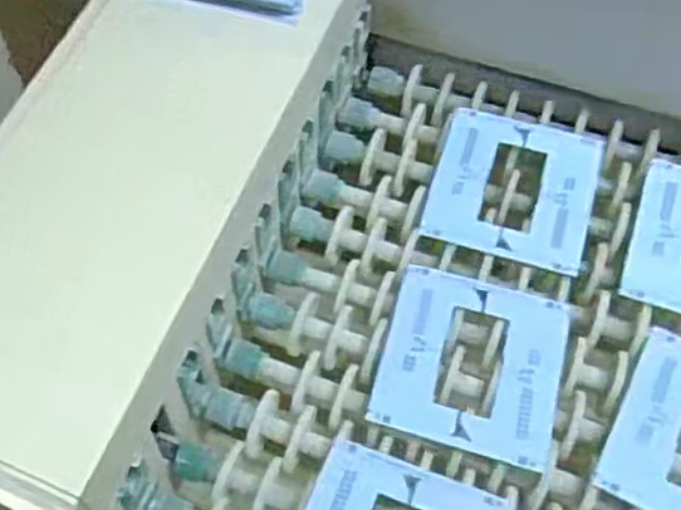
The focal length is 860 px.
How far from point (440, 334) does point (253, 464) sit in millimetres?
137

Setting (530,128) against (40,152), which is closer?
(40,152)

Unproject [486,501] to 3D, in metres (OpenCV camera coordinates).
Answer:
(0.075, 0.129, 0.463)

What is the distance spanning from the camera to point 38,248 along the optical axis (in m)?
0.441

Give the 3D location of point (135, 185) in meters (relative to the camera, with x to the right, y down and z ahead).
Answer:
(-0.114, -0.039, 0.464)

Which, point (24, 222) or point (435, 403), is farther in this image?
point (435, 403)

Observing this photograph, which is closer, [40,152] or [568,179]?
[40,152]

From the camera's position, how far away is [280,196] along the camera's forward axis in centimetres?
55.5

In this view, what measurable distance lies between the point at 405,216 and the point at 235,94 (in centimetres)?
15.7

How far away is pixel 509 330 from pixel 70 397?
0.266m

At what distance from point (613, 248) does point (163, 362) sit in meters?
0.306

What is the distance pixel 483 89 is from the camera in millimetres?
639

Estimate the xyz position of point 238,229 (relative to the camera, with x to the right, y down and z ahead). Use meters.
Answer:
(-0.059, -0.015, 0.488)

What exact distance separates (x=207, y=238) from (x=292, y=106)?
0.103 meters

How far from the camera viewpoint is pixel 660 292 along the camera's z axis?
0.550 m

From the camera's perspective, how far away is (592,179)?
1.935 ft

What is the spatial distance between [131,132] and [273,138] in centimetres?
8.2

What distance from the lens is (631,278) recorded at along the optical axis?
559 mm

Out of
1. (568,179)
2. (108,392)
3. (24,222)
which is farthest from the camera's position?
(568,179)

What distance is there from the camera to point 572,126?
0.628 metres

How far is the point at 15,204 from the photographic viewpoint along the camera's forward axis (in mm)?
452

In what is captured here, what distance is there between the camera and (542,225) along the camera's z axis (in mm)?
574

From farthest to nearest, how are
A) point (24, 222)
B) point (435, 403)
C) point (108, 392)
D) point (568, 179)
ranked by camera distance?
point (568, 179) → point (435, 403) → point (24, 222) → point (108, 392)
